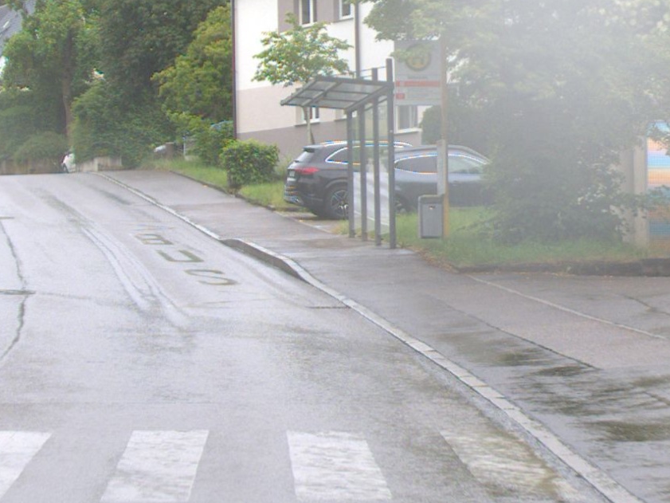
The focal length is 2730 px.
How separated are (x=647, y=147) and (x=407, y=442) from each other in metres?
27.1

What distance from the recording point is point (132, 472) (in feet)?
49.4

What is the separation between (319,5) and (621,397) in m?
60.3

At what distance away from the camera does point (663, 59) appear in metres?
39.9

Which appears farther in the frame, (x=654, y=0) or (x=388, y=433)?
(x=654, y=0)

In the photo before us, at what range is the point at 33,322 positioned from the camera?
28.5m

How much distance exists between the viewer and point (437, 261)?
3954 cm

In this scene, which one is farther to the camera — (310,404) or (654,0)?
(654,0)

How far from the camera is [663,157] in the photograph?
42.4m

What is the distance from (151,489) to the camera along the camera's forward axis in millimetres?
14256

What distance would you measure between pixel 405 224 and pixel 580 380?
24.1m

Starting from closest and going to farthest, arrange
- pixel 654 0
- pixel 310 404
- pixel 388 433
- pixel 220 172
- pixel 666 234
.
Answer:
pixel 388 433 < pixel 310 404 < pixel 666 234 < pixel 654 0 < pixel 220 172

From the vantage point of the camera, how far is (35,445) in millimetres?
16551

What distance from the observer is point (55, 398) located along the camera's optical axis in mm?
19698

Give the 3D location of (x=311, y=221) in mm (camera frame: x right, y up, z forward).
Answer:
(-471, 596, 53935)

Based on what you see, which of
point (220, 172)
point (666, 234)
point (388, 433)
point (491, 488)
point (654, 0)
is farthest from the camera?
point (220, 172)

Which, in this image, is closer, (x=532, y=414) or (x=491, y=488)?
(x=491, y=488)

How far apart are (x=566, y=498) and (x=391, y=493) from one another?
927mm

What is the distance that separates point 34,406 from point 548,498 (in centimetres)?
612

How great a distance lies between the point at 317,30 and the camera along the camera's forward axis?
7926 centimetres

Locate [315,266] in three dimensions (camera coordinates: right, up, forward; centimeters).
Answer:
(-30, -22, 4059)

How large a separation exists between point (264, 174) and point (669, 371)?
4939 centimetres

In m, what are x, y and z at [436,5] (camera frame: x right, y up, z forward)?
(1.51, 3.64, 40.65)
